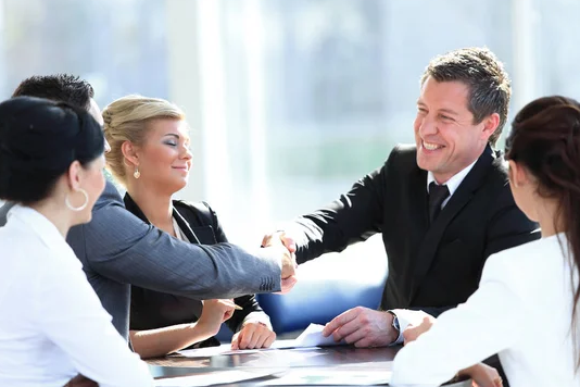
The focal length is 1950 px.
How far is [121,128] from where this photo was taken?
6215 mm

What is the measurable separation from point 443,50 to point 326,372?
6714 mm

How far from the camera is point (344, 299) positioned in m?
7.03

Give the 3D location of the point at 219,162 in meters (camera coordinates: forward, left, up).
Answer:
(11.17, 0.40, 0.18)

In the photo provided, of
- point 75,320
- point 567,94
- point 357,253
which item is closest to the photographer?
point 75,320

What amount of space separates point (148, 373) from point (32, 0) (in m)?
8.76

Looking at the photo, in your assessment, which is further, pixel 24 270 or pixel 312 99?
pixel 312 99

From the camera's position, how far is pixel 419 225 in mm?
6274

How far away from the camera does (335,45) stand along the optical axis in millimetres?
11487

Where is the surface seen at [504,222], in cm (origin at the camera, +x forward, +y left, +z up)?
(585, -64, -9)

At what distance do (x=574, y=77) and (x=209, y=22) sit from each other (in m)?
2.07

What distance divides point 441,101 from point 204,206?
910 mm

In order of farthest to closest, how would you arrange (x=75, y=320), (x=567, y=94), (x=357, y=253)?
(x=567, y=94) → (x=357, y=253) → (x=75, y=320)

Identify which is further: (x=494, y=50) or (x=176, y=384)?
(x=494, y=50)

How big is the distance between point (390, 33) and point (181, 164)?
5199mm

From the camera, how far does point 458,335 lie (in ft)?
12.6

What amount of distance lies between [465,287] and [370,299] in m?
1.17

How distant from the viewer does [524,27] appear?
10.7 meters

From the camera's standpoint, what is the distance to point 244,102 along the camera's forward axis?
11.3m

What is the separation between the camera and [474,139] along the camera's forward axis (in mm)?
6219

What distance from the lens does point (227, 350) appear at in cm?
547

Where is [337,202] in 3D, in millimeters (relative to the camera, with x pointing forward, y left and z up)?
(6952, -169, -33)
